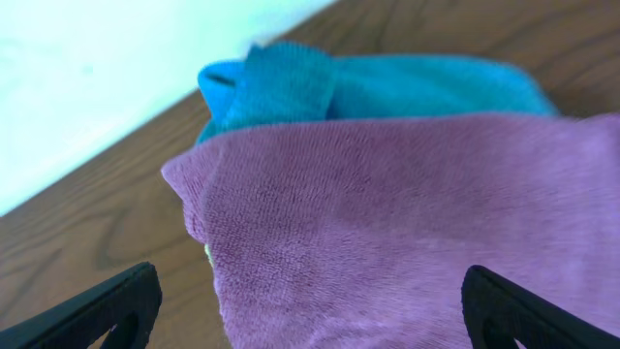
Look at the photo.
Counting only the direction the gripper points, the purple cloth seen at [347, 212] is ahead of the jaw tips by 2.2 in.
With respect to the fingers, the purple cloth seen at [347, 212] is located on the right.
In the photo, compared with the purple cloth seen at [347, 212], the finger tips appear lower.
